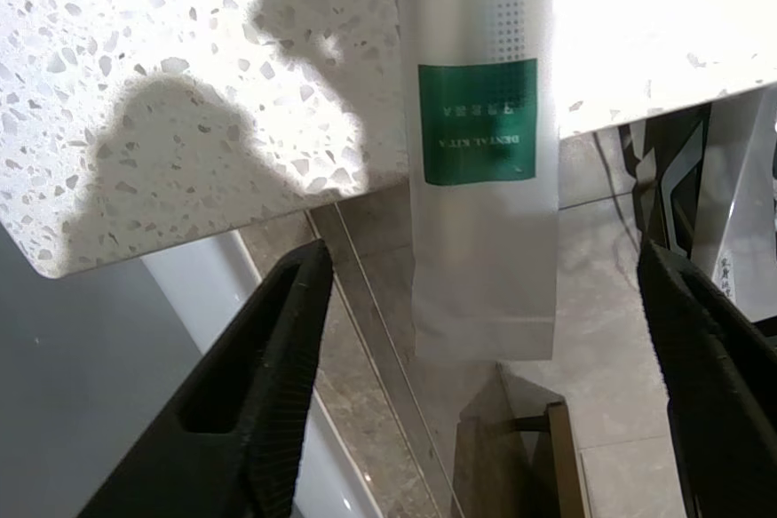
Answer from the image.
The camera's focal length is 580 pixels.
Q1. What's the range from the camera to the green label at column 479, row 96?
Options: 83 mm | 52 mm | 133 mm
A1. 133 mm

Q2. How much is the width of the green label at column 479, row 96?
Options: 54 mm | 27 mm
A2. 27 mm

